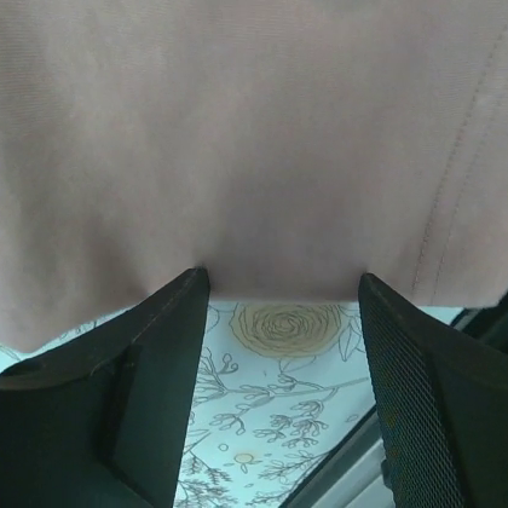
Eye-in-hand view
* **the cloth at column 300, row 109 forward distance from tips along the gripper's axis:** 16 millimeters.
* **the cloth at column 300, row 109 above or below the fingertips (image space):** Above.
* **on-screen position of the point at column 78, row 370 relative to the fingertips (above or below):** Below.
